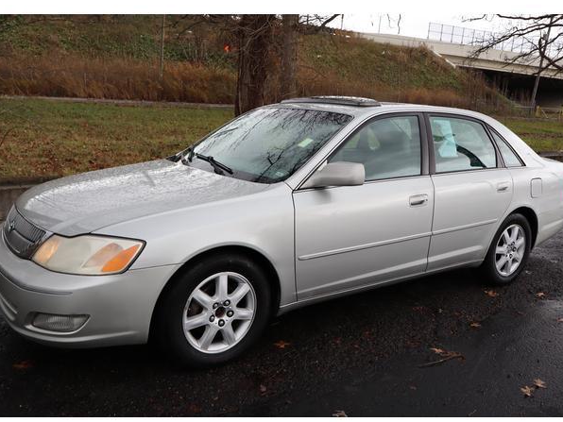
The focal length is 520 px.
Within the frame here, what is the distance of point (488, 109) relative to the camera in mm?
31011

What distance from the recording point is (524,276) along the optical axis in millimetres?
5082

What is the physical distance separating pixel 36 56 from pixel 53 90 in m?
8.34

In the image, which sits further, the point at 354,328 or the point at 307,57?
the point at 307,57

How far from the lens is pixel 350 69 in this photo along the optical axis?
132 feet

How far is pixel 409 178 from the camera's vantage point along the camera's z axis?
3845mm

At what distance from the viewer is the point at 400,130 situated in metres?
3.98

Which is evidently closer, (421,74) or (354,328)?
(354,328)

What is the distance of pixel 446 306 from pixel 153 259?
2.56 metres

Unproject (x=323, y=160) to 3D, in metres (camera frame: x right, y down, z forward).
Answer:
(0.28, -0.34, 3.48)

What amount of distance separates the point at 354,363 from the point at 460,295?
167 cm

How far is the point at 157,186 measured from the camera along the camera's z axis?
3.38 m

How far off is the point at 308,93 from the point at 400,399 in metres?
18.3

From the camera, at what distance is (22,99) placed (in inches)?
447

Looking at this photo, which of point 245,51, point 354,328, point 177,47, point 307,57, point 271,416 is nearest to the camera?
point 271,416

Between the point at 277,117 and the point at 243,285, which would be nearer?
the point at 243,285

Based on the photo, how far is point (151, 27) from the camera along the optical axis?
34.1 meters

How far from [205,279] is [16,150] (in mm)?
6760

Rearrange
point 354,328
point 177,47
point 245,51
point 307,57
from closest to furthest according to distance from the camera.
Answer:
point 354,328
point 245,51
point 177,47
point 307,57

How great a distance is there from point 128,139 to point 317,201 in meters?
8.30

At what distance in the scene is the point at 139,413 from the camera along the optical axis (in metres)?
2.64

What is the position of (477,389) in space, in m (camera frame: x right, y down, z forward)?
(1.14, 1.04, 3.01)

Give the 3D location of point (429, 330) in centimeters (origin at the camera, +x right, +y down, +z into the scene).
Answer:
(108, 87, 377)
